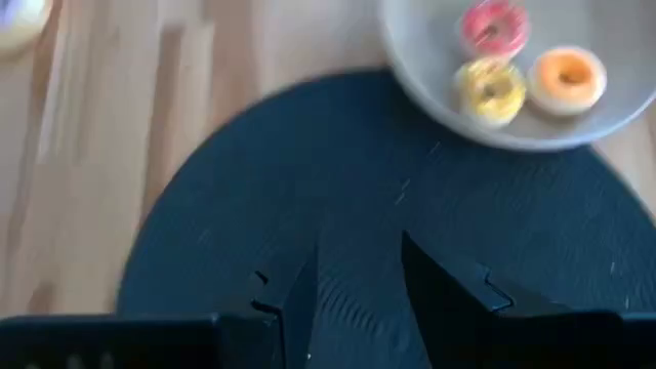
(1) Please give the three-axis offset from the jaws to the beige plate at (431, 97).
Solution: Right: 5.1 centimeters, then up: 3.4 centimeters, then forward: 12.2 centimeters
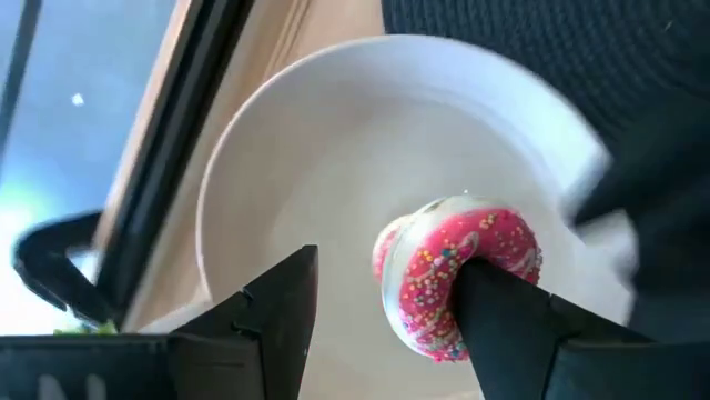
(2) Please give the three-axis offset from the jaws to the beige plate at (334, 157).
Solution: Left: 2.2 centimeters, then up: 1.6 centimeters, then forward: 7.9 centimeters
